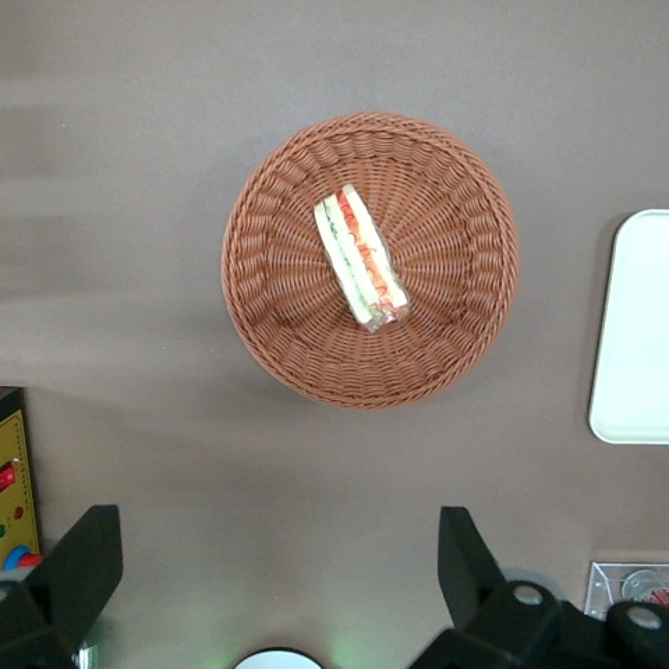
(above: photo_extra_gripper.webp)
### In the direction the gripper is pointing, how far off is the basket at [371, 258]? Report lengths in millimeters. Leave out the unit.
343

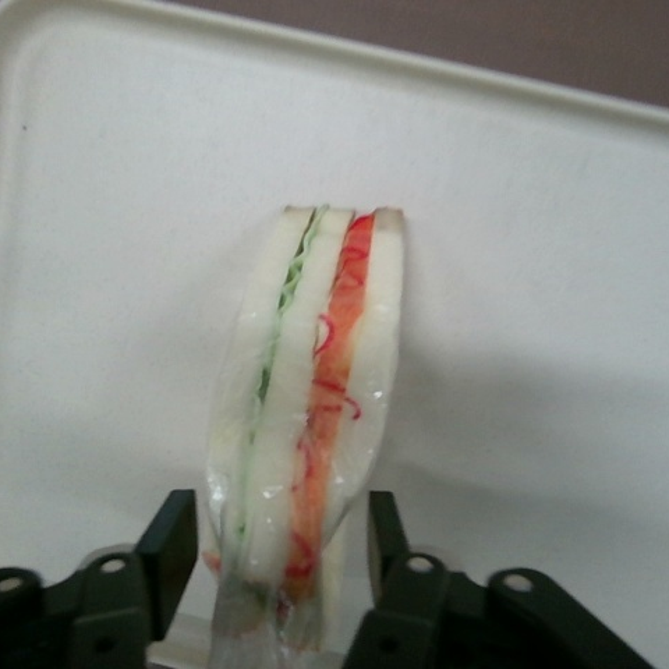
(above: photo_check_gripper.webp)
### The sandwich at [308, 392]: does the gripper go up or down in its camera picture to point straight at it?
up

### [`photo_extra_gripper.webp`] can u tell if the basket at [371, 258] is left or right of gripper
right

